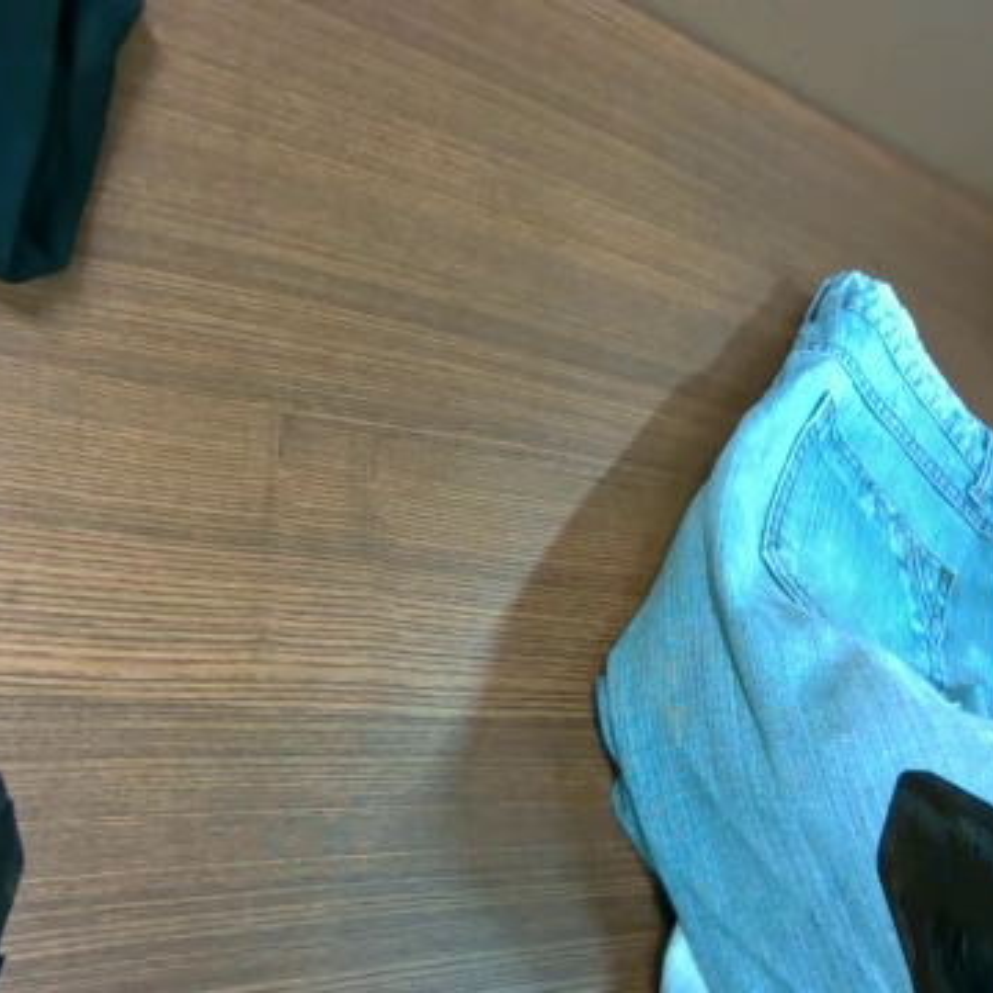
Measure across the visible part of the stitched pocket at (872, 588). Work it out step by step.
True size ≈ 12.3 cm
Endpoints: (787, 465), (938, 683)
Size in the image = √((938 - 787)² + (683 - 465)²) = 265 px
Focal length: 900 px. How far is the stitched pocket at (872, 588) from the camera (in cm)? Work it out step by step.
Depth = focal length · true size / size in the image = 900 · 12.3 / 265 = 41.8 cm
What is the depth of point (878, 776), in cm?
27.7
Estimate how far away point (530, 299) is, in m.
0.394
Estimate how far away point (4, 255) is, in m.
0.255
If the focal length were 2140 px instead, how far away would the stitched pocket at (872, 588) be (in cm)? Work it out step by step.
Depth = focal length · true size / size in the image = 2140 · 12.3 / 265 = 99.3 cm
